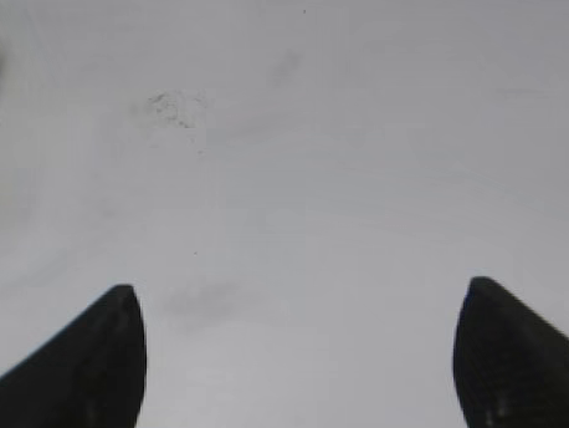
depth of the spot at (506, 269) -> Seen from the camera, the spot at (506, 269) lies at a depth of 362 mm.
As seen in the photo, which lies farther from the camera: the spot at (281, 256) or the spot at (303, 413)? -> Between the spot at (281, 256) and the spot at (303, 413), the more distant from the lens is the spot at (281, 256).
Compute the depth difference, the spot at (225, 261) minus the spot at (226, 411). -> The front-to-back separation from the spot at (226, 411) back to the spot at (225, 261) is 57 mm.
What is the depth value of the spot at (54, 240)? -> Looking through the camera, the spot at (54, 240) is about 415 mm away.
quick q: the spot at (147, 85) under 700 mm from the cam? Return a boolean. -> True
